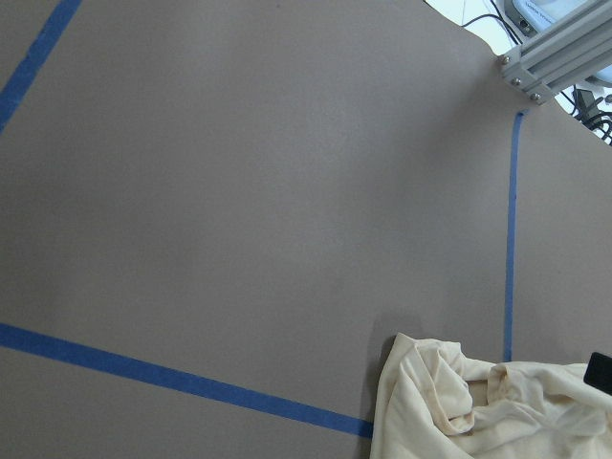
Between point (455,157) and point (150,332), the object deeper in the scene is point (455,157).
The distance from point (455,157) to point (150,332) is 0.302 m.
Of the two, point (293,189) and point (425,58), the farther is point (425,58).
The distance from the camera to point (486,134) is 0.438 m.
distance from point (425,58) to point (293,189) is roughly 0.213 m
